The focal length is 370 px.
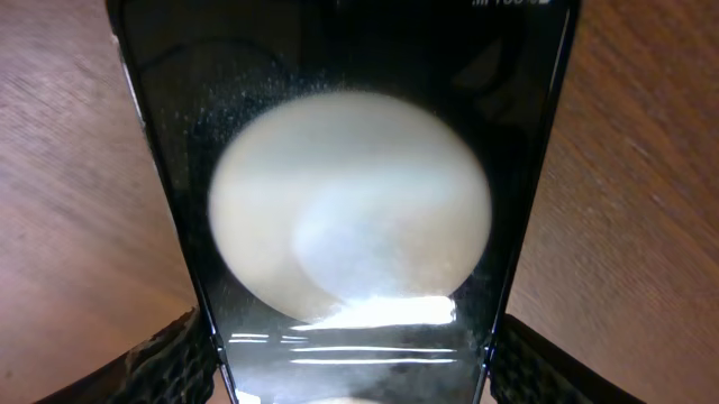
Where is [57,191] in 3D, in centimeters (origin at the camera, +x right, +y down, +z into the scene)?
(-13.4, -0.5, 16.0)

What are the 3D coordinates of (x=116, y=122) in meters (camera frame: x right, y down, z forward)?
(-0.095, -0.031, 0.141)

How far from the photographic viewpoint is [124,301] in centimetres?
19.1

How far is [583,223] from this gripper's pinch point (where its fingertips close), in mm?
101

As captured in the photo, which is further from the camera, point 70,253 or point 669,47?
point 70,253

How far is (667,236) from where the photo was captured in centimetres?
13.8

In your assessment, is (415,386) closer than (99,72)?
Yes

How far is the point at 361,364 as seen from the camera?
0.286 feet

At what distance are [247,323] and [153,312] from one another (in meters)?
0.142

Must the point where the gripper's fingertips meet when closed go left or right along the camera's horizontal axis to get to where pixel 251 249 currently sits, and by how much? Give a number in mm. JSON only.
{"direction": "left", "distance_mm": 20}

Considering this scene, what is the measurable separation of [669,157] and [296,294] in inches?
5.25

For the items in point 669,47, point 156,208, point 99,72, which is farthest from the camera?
point 156,208

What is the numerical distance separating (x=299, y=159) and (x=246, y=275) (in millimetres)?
28

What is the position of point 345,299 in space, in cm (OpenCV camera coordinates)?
(-0.3, 2.0, 7.7)

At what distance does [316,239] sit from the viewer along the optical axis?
7.0 centimetres

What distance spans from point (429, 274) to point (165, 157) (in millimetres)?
54

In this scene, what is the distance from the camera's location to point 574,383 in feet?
0.203

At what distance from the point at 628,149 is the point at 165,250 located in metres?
0.194

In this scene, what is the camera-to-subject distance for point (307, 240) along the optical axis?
0.070m

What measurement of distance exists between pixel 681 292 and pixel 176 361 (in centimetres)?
18.7

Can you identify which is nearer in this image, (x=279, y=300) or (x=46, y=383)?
(x=279, y=300)

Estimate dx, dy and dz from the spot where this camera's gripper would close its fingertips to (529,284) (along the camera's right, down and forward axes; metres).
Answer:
(0.074, 0.002, 0.061)

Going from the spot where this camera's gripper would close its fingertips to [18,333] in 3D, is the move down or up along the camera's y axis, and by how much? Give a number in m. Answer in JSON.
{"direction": "down", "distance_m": 0.044}

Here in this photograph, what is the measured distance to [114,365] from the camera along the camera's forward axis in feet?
0.211

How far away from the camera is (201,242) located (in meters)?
0.072

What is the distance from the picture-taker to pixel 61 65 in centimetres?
13.2

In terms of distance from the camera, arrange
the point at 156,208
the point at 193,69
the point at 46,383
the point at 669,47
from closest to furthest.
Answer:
the point at 193,69 < the point at 669,47 < the point at 156,208 < the point at 46,383
